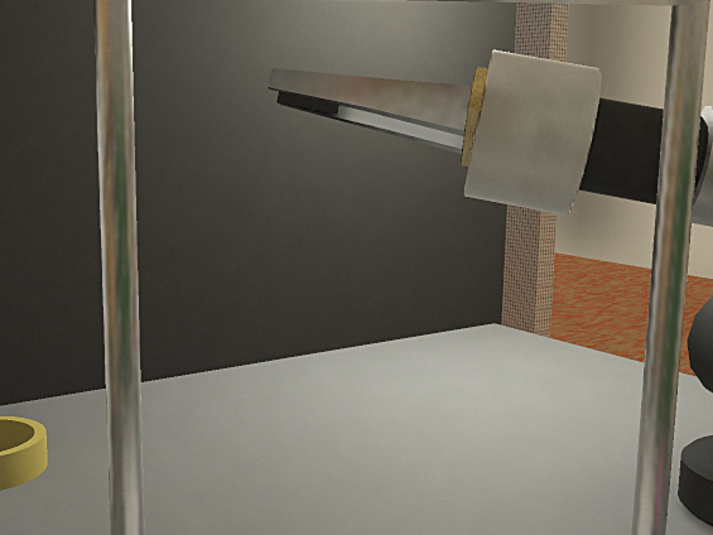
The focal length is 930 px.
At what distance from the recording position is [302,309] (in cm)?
96.2

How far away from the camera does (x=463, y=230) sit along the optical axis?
1084 millimetres

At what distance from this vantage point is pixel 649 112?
19.48 inches

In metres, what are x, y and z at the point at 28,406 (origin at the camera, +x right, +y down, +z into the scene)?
(-0.279, 0.119, 0.787)

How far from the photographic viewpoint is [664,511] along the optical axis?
1.426 ft

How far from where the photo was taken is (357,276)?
100.0 centimetres

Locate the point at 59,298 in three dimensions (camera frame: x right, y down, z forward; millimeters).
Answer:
(-258, 27, 806)

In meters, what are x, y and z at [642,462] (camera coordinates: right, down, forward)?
(0.135, 0.092, 0.433)

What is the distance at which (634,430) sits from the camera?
0.753 metres

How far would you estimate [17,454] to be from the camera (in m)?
0.619

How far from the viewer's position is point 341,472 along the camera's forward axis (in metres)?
0.654

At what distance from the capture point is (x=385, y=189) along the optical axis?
1006 mm
